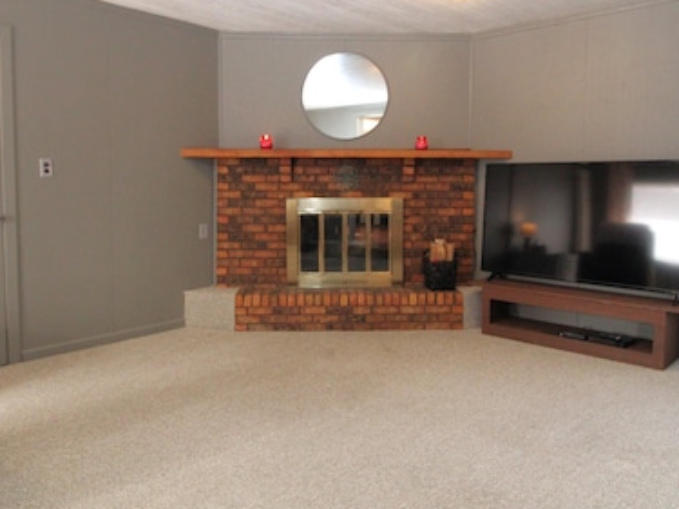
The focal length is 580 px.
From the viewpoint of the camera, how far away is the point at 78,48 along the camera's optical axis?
392 centimetres

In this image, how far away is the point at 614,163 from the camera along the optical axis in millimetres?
4054

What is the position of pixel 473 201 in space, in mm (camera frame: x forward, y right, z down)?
(5025, 1146, -456)

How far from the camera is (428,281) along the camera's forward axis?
15.7 feet

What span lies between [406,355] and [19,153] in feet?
9.46

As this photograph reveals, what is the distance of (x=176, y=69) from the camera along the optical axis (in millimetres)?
4527

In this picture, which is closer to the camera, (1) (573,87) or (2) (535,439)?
(2) (535,439)

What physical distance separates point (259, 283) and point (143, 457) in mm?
2489

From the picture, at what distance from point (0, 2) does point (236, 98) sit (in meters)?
1.86

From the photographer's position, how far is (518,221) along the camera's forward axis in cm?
456

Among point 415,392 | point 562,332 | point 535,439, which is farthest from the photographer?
point 562,332

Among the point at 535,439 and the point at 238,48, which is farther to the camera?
the point at 238,48

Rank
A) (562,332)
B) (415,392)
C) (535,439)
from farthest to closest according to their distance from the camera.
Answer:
(562,332), (415,392), (535,439)

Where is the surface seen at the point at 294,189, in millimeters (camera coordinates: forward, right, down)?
(4842, -381, -549)

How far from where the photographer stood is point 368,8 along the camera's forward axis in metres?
4.19

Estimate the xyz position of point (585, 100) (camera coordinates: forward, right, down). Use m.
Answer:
(4.45, 1.87, -1.18)

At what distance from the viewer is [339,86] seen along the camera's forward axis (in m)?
4.92

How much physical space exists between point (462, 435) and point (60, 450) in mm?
1810

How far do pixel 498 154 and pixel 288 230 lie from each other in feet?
6.00

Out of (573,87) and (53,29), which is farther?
(573,87)

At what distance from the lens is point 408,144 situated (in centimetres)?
505

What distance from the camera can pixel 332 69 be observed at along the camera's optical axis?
490cm

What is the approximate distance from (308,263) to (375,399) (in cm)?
190
